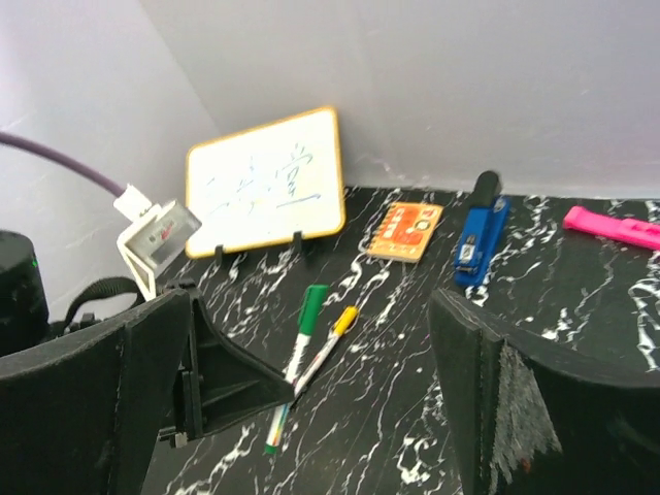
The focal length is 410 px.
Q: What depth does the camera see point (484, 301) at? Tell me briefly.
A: About 17.9 inches from the camera.
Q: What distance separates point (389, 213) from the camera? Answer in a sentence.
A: The depth is 24.0 inches.
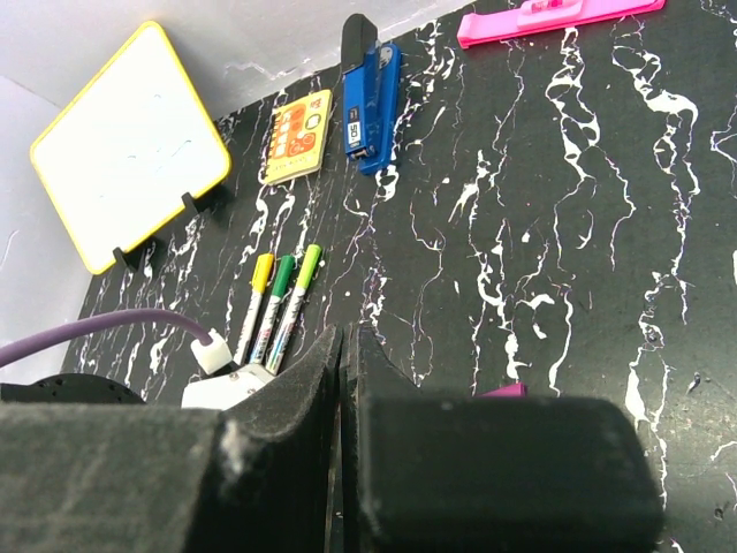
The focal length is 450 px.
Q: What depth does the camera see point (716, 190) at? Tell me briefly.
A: About 10.1 inches from the camera.
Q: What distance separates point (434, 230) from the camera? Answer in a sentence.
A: The depth is 14.3 inches.
